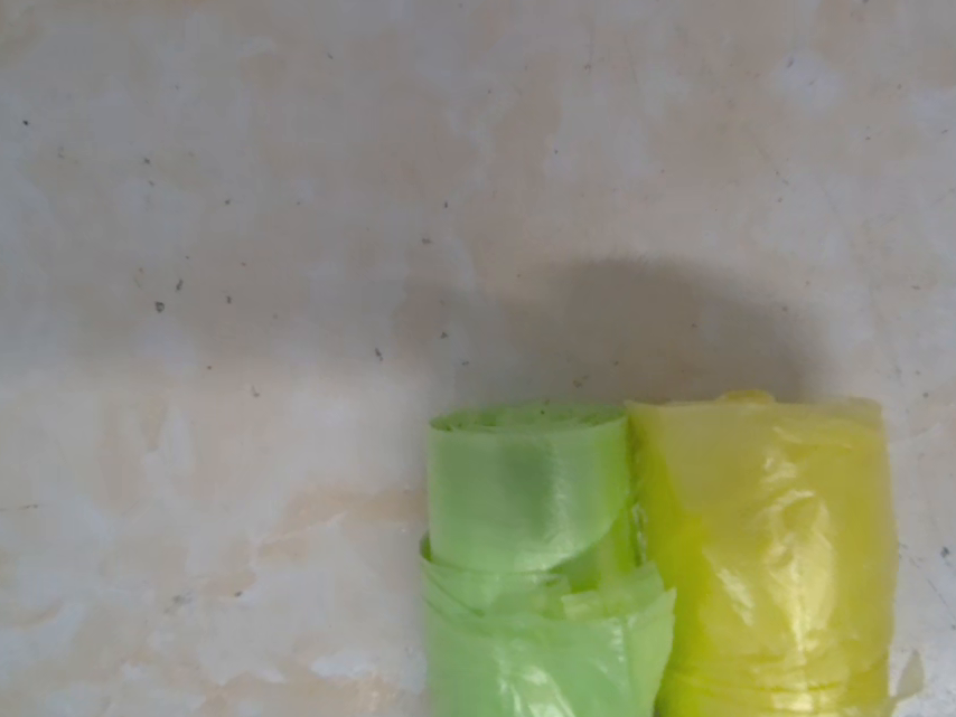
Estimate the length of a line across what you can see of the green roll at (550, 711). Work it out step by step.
Physical span ≈ 4.6 cm
Edge pixels: (432, 711), (652, 711)
Span in the image = 652 − 432 = 220 px
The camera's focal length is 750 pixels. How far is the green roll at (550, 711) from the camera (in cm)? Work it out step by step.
Depth = focal length × physical span ÷ span in the image = 750 × 4.6 ÷ 220 = 15.7 cm
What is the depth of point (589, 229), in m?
0.188
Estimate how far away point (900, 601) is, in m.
0.195
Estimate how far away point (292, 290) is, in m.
0.194
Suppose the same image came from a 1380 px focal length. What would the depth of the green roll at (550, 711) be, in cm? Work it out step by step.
Depth = focal length × physical span ÷ span in the image = 1380 × 4.6 ÷ 220 = 28.9 cm
